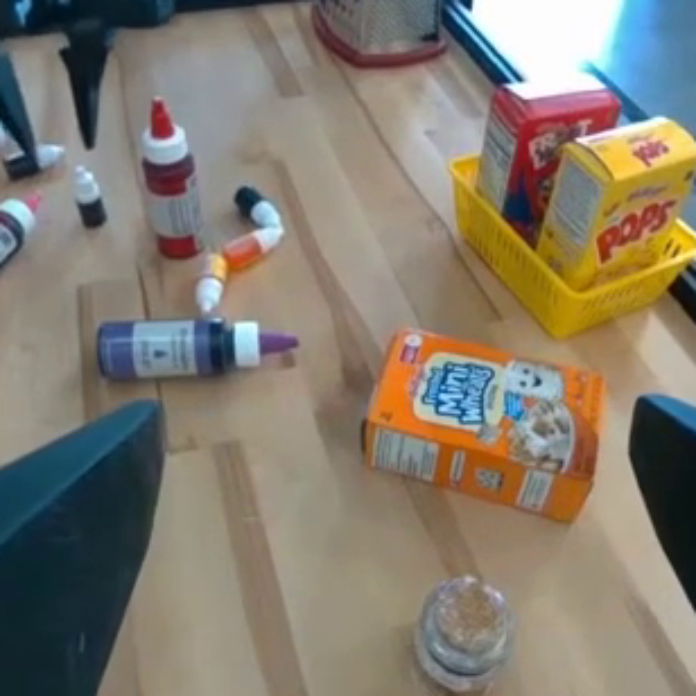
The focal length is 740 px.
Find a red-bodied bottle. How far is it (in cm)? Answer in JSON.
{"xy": [177, 224], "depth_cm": 50.9}
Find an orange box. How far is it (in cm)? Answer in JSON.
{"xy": [482, 421], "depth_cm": 39.1}
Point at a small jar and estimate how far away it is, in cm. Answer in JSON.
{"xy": [464, 629], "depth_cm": 30.2}
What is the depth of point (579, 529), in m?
0.395
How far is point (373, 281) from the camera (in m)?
0.523
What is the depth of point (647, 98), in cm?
234.9
